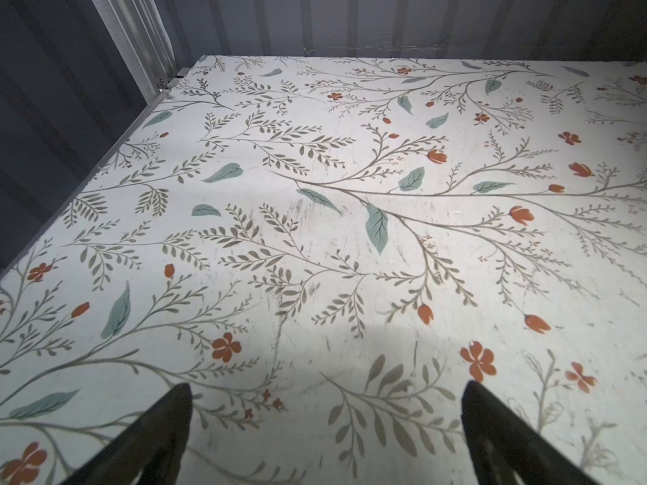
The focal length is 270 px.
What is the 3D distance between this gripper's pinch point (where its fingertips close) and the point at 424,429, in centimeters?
5.7

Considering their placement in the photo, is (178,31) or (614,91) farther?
(178,31)

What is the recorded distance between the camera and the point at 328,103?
27.7 centimetres

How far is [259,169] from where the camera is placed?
0.730ft

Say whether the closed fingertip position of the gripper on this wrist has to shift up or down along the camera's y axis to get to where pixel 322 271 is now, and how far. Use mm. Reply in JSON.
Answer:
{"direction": "up", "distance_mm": 34}

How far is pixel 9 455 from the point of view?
121 millimetres

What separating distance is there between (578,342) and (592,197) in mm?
112

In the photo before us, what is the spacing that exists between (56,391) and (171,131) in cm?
20.9

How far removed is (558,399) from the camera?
12.2 centimetres

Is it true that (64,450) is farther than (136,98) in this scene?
No

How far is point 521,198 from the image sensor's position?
0.631 ft

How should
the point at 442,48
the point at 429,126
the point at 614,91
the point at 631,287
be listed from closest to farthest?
the point at 631,287
the point at 429,126
the point at 614,91
the point at 442,48

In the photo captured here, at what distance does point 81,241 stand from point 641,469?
31.7 cm

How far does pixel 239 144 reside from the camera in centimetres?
24.4

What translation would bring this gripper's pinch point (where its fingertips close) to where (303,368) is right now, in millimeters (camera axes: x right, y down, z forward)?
(-10, 8, 41)

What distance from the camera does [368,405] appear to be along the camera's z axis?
12.5 cm

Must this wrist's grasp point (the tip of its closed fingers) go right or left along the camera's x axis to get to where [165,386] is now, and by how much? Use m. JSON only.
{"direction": "left", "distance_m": 0.077}

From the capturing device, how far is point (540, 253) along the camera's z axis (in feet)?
0.545

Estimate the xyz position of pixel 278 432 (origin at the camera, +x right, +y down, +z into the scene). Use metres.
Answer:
(-0.020, 0.079, 0.121)

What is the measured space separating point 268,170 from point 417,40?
10.51 inches

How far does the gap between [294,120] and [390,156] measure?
0.100 meters

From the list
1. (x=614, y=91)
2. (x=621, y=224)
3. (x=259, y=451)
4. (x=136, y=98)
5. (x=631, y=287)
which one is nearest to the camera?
(x=259, y=451)

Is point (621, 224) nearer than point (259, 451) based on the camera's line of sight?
No

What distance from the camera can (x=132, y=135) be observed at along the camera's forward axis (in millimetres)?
259

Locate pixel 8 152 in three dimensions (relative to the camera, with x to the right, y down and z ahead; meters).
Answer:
(-0.271, -0.072, 0.236)

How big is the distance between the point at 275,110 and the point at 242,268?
173 mm

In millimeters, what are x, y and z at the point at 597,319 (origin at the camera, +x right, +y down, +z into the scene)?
(144, 38, 142)
